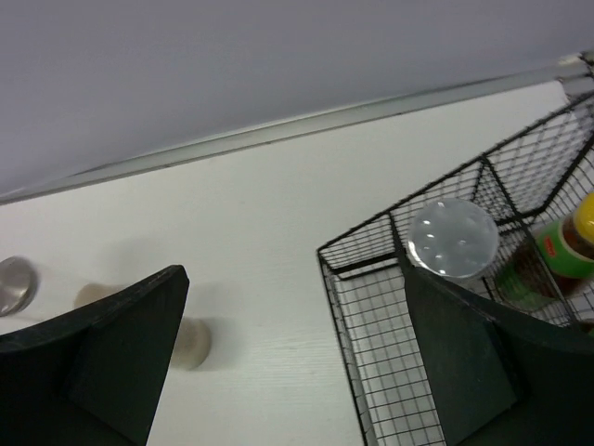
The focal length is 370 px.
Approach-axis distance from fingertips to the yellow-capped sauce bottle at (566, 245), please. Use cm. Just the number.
4.8
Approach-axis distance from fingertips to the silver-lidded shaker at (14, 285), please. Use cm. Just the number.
12.3
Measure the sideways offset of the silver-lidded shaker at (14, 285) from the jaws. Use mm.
left by 308
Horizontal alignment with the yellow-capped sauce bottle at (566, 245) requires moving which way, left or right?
right
